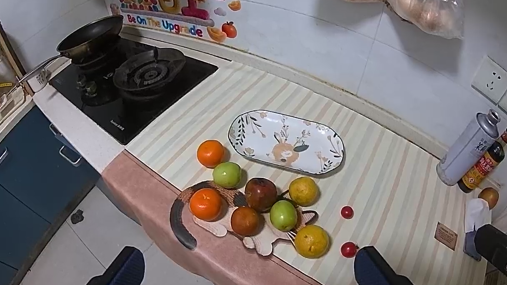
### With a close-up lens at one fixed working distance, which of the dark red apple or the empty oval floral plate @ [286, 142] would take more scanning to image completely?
the empty oval floral plate

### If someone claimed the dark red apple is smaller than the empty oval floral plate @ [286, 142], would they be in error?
no

